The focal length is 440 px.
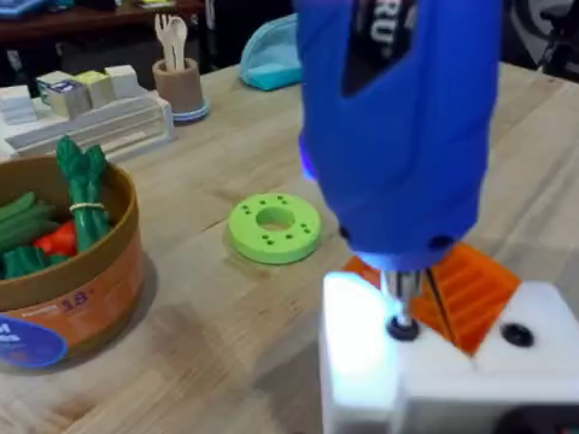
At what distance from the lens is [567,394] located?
6.5 centimetres

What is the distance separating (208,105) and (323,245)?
0.310 m

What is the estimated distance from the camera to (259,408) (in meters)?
0.294

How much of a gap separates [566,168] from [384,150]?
55.0 centimetres

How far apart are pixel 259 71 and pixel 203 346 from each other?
481 mm

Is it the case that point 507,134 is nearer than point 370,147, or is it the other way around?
point 370,147

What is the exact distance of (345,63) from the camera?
11.4 cm

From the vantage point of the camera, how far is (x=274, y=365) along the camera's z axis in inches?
12.54

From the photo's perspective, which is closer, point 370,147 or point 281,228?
point 370,147

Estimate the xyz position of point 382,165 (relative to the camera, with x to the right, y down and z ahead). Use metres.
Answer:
(0.026, -0.014, 0.121)

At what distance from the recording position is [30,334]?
0.275m

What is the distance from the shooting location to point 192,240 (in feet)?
1.384

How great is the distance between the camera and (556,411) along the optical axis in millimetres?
65

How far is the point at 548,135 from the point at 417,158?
0.618 m

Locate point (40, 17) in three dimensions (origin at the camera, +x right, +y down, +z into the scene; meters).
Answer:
(-0.717, -0.575, 1.294)

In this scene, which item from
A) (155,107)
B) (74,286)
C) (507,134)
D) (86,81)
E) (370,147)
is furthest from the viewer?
(507,134)

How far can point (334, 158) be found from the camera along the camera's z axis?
0.424ft

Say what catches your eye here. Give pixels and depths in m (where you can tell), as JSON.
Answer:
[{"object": "bucket", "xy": [35, 283], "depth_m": 0.252}, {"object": "white holder", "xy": [451, 368]}, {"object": "ribbed orange wedge", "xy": [473, 289]}, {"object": "screw", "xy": [402, 329]}]
